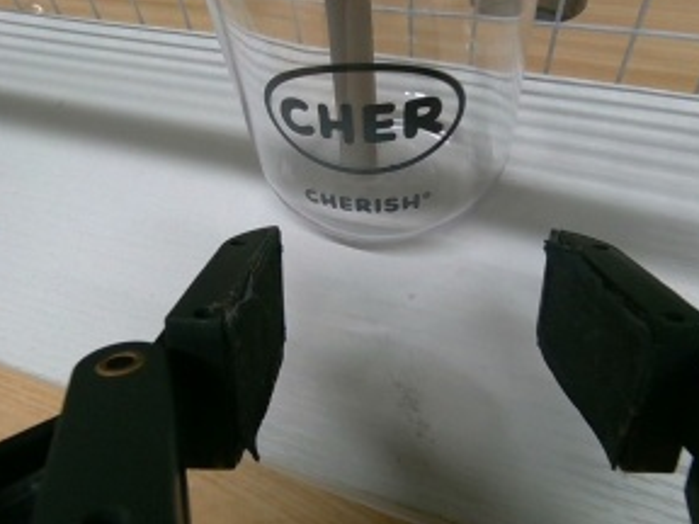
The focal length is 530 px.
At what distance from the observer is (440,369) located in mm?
124

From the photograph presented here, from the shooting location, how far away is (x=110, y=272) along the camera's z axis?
0.504ft

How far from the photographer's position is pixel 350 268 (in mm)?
144

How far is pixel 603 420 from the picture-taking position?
7.9 cm

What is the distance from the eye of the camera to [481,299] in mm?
134

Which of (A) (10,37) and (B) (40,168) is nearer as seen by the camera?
(B) (40,168)

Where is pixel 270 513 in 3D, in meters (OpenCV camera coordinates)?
(-0.018, 0.059, 0.125)

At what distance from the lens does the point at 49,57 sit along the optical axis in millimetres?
229

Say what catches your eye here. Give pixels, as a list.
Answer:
- clear glass (372,95)

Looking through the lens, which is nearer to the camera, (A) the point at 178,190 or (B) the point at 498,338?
(B) the point at 498,338

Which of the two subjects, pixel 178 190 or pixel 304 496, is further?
pixel 178 190

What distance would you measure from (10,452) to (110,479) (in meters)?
0.021

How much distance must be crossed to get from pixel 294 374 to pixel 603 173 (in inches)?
4.23

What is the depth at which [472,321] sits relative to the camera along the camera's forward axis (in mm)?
130

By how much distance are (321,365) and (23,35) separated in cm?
22.4

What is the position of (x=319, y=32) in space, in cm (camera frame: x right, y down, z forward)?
(-0.5, -4.0, 9.1)

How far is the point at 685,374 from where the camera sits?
6.9cm
